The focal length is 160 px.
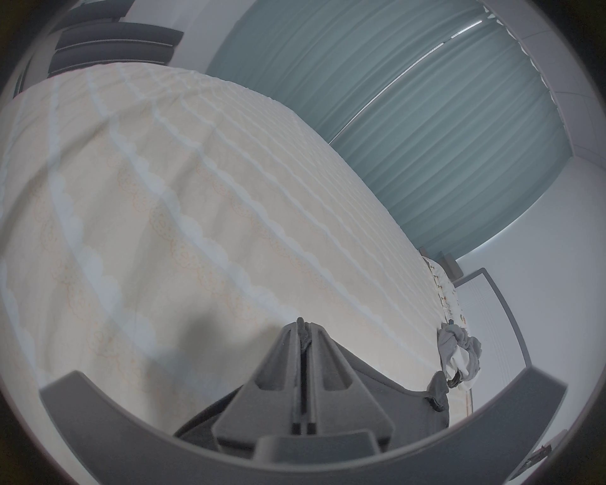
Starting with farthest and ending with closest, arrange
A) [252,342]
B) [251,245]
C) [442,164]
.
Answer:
[442,164]
[251,245]
[252,342]

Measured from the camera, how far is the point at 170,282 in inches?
3.49

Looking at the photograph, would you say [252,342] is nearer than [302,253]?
Yes

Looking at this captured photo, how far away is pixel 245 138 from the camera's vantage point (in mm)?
260

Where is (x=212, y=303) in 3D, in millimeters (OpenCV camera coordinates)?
(-63, 42, 102)

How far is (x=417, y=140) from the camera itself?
1.006 meters

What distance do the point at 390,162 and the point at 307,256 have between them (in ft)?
4.550

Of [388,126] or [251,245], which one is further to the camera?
[388,126]

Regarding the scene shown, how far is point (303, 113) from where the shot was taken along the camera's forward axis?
3.816 feet

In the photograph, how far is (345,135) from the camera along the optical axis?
1.173 m

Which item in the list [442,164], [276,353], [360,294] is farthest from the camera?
[442,164]

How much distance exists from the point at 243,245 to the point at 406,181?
4.980 ft

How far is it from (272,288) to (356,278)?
157 mm

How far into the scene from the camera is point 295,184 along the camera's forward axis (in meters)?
0.288

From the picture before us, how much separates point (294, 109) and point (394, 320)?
62.49 inches

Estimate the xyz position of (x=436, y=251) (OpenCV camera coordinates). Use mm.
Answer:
(1428, 94, 1459)

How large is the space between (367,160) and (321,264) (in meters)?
1.343

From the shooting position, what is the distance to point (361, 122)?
1.078 meters

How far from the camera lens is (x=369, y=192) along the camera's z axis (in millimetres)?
923

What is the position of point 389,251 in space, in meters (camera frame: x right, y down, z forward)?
(0.276, 0.030, 0.484)

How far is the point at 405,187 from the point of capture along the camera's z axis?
1.241m

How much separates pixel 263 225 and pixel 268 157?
0.169 meters

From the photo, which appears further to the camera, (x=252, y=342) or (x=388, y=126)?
(x=388, y=126)
